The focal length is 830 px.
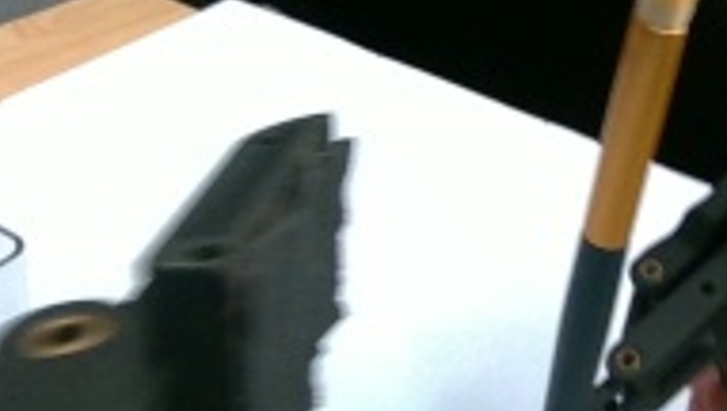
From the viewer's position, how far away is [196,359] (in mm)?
79

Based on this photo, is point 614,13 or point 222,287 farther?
point 614,13

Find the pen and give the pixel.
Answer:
(629,127)

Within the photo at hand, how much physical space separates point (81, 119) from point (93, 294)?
13.8 centimetres

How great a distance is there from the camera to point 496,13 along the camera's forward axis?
1317 millimetres

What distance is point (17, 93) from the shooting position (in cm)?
51.9

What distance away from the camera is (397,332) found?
1.229 ft

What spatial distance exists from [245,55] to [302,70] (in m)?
0.040

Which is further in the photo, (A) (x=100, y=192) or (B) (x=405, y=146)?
(B) (x=405, y=146)

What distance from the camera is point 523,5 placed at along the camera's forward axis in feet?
4.214

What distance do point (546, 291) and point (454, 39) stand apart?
102.9 centimetres

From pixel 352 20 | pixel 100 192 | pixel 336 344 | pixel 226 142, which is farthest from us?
pixel 352 20

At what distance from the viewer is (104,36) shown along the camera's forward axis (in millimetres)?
582

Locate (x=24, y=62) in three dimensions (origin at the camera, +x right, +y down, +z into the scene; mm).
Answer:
(-209, -91, 545)

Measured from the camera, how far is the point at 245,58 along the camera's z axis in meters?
0.551

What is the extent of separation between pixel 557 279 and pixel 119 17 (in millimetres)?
373

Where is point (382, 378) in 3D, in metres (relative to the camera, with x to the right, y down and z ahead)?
(0.009, 0.072, 0.353)

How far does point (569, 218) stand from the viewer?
0.458 m
